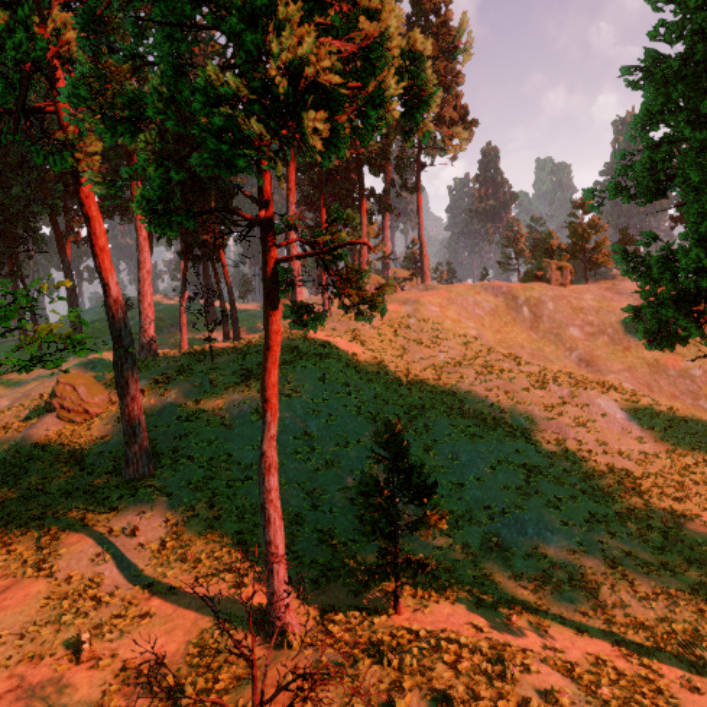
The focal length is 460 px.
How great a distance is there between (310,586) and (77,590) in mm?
7265

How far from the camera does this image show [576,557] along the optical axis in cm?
2023

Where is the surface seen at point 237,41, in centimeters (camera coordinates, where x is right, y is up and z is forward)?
(-231, 622, 882)

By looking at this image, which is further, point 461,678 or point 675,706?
point 675,706

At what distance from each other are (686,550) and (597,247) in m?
42.7

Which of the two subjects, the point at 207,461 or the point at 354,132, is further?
the point at 207,461

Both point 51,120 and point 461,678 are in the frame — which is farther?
point 51,120

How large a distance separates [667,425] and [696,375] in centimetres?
727

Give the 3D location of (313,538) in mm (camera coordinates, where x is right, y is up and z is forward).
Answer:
(-1622, -7086, 18069)

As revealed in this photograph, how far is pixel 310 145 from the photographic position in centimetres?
806

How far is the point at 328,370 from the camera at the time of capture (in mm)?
27834

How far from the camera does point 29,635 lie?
12.5 meters

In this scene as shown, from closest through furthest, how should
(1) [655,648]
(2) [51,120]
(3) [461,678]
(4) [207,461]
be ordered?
(3) [461,678] → (1) [655,648] → (4) [207,461] → (2) [51,120]

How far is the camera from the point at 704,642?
17121 millimetres

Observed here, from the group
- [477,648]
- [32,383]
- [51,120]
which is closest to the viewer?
[477,648]

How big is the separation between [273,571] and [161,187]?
10116 mm

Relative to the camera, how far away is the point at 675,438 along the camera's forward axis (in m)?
30.2

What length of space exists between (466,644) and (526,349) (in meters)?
30.3

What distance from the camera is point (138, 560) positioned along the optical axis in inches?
631

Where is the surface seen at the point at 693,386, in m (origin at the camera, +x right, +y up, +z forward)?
(24.35, -2.29, 35.13)

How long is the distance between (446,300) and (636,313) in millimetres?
27947

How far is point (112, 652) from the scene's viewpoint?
40.4 ft

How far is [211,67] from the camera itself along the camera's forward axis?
6703 millimetres
